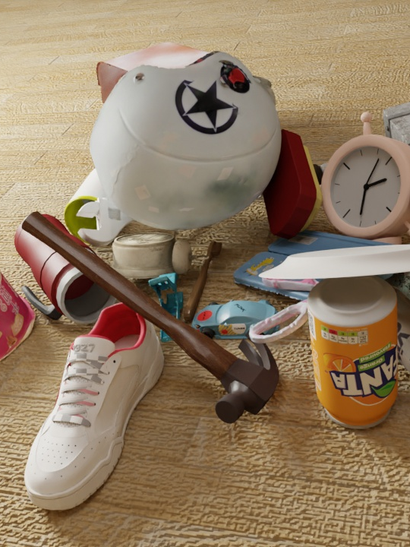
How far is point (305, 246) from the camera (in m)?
0.83
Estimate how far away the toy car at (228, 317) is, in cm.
82.3
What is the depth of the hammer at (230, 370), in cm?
73.7
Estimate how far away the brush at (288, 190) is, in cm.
94.2
